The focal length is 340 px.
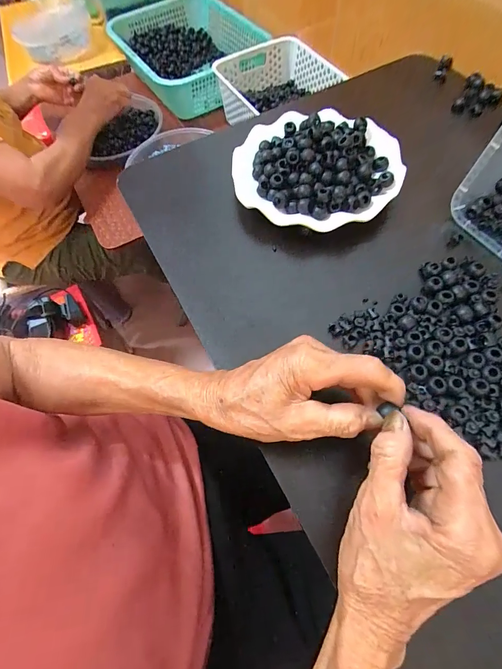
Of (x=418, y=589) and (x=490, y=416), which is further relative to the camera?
(x=490, y=416)

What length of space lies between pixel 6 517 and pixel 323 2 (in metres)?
0.893

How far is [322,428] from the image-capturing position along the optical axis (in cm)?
21.3

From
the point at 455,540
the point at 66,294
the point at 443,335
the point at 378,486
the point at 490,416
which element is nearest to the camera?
the point at 455,540

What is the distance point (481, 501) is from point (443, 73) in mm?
558

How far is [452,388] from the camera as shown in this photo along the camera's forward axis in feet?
0.882

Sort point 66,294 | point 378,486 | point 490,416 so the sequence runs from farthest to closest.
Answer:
point 66,294, point 490,416, point 378,486

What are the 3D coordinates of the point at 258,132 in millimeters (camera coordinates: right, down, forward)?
(9, -238, 398)

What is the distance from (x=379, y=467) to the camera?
19.3 centimetres

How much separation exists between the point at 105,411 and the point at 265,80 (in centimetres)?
80.5

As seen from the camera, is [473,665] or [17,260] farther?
[17,260]

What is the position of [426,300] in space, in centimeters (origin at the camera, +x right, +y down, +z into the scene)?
(15.8, -3.1, 30.5)

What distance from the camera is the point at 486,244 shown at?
13.20 inches

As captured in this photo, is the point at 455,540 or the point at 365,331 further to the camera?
the point at 365,331

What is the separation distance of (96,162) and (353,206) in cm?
66.8

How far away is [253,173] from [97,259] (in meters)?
0.620

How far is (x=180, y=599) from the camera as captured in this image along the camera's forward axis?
276mm

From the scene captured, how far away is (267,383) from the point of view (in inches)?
8.54

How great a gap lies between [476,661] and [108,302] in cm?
111.4

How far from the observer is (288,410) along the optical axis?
0.215 metres

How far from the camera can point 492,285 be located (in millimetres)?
309

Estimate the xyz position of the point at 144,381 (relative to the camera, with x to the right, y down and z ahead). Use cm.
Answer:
(-8.4, 3.7, 26.7)

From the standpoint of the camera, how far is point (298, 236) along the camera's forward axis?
0.357m
